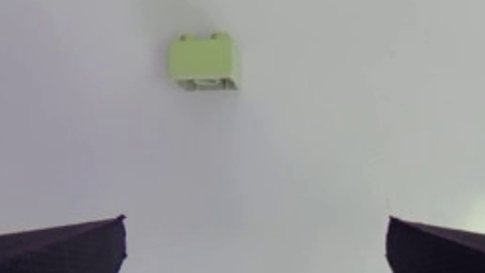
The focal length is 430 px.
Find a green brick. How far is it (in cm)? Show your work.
Pixel: (203, 59)
Edges: (166, 61), (235, 61)
Size in the image = 235 − 166 = 69 px
Real size ≈ 3.3 cm
Depth = focal length × real size ÷ size in the image = 430 × 3.3 ÷ 69 = 20.6 cm
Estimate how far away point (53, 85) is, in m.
0.238
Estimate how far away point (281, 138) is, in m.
0.223
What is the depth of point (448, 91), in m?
0.219
